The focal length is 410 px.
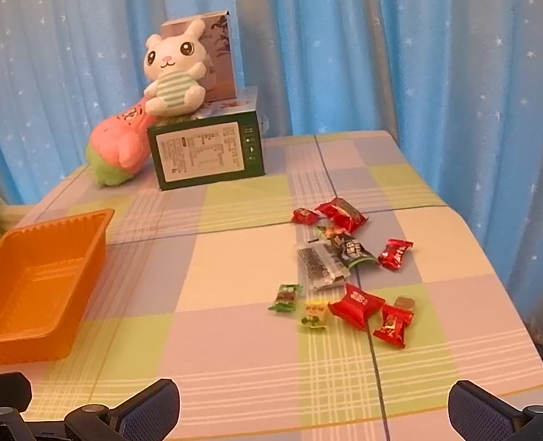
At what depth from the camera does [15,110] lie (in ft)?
4.305

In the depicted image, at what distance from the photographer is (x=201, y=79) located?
0.819 meters

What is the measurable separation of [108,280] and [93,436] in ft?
1.727

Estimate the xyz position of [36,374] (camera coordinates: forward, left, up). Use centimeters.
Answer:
(41.0, 28.4, -16.8)

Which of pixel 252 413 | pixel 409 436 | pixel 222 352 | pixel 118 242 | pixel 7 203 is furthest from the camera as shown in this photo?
pixel 7 203

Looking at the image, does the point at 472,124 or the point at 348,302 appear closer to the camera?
the point at 348,302

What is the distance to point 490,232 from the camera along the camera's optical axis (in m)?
1.055

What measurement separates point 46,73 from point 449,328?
1.384 meters

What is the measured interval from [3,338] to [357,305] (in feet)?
1.278

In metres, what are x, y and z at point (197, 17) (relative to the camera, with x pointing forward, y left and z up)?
(0.757, 0.153, 0.410)

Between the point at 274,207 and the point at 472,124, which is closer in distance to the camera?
the point at 274,207

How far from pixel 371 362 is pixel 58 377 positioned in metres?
0.345

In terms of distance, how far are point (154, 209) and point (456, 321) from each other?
0.530 meters

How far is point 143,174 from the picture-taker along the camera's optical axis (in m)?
0.888

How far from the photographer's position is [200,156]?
30.00 inches

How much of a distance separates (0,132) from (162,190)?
3.551 ft

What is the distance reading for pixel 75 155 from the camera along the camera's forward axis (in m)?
1.344

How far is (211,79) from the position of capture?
2.697 ft

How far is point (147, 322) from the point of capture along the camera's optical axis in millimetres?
470

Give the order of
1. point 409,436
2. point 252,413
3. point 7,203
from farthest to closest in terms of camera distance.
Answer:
1. point 7,203
2. point 252,413
3. point 409,436

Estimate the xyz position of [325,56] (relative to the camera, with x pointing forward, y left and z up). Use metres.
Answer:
(0.996, -0.128, 0.421)

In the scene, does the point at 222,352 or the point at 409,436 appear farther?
the point at 222,352

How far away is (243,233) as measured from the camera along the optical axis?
2.012 feet
